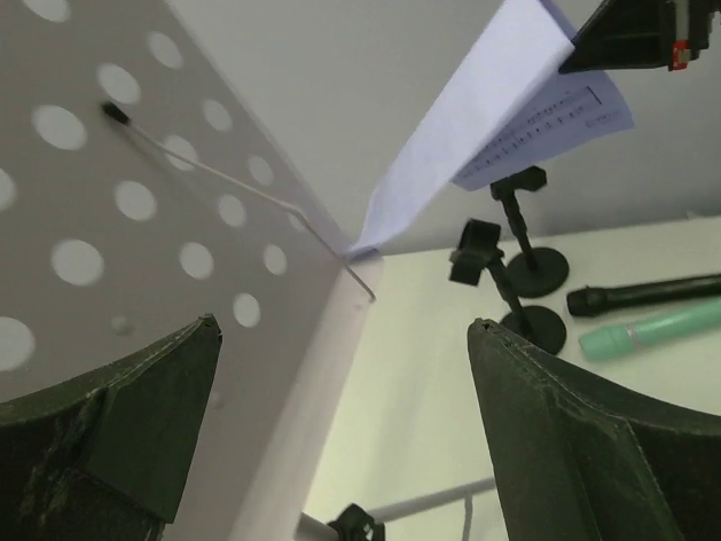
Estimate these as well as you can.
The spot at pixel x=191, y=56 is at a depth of 27.4cm.
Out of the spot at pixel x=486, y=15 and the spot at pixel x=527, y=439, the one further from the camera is the spot at pixel x=486, y=15.
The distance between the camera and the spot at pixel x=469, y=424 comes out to 67.0cm.
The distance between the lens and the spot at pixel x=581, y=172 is 74.7cm.
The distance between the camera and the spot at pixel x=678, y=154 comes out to 67.3cm.
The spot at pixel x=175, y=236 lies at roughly 23.7cm from the camera.
